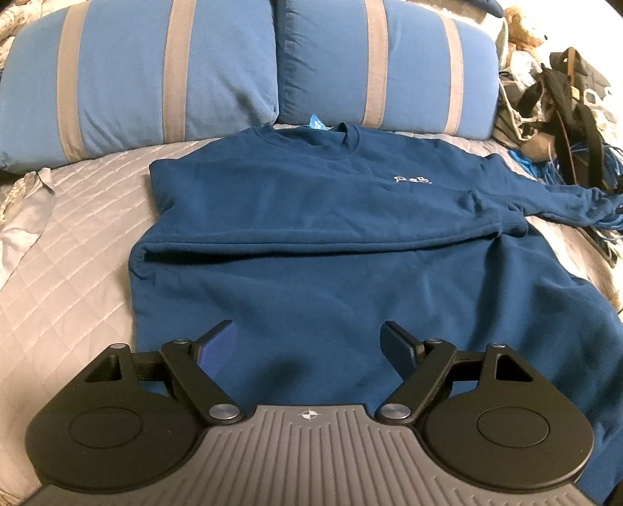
Which is closest to the camera between the surface at <245, 164> and the surface at <405, 299>? Return JSON.

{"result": "surface at <405, 299>"}

What's the range from the camera to the surface at <254, 273>? [inches] Return JSON.

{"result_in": 9.0}

Is the surface at <156, 269> or the surface at <94, 75> the nearer one? Return JSON.

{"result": "surface at <156, 269>"}

Estimate the camera's range to the surface at <407, 243>. [inches] Return JSON.

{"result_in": 10.7}

How far does the surface at <506, 311> lie from the point of view of this shot? [inches] Return JSON.

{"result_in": 8.5}

What's the length of the vector from the surface at <407, 243> to the surface at <94, 75>? [inches] Return JSON.

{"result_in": 20.6}

What's the distance between the surface at <254, 273> and the surface at <506, 311>? [inches] Return JSON.

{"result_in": 8.9}

